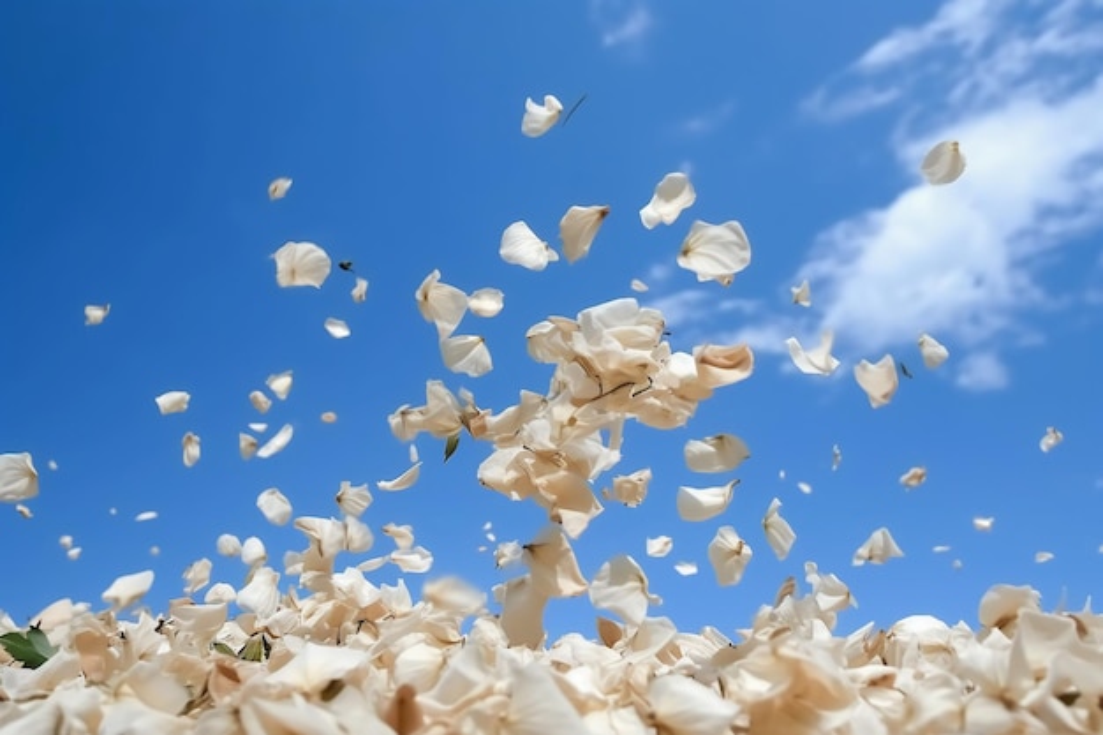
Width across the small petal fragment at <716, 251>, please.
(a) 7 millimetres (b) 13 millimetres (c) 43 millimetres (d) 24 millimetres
c
